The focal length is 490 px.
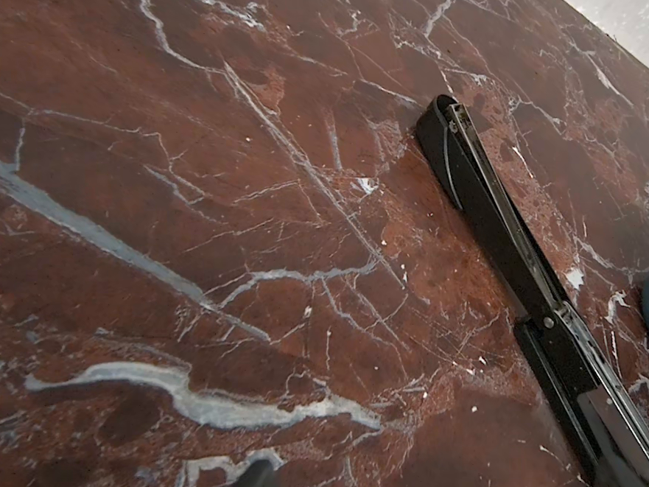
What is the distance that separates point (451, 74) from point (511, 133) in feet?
0.21

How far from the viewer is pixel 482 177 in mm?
282

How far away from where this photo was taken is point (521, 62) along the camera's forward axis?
41.9 cm

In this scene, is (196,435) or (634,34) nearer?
(196,435)

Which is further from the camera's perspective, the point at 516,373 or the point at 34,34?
the point at 516,373

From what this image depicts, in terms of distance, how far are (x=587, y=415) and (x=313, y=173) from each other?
196 mm

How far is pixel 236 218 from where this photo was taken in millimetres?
234

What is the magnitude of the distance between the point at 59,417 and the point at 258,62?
0.18m

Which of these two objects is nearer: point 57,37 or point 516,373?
point 57,37

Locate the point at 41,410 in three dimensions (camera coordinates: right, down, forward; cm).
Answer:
(-8.3, 4.7, 18.1)

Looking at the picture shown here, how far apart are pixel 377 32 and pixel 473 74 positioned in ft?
0.29

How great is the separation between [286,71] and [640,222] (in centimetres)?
34.3

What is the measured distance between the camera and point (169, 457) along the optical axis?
0.19 meters

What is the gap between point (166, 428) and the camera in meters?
0.19

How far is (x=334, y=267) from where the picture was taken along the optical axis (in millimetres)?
246

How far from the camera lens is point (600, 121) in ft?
1.48

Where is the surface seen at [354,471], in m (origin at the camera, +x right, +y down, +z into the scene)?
(0.015, 0.086, 0.213)

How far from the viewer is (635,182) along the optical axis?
437 millimetres

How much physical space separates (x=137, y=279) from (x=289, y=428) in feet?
0.26

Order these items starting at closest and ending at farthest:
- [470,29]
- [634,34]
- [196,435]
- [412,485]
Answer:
[196,435] < [412,485] < [470,29] < [634,34]

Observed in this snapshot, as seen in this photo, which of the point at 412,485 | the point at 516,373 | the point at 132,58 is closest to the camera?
the point at 412,485

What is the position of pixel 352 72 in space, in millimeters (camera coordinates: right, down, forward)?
(19, -100, 307)

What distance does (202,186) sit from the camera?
0.23m
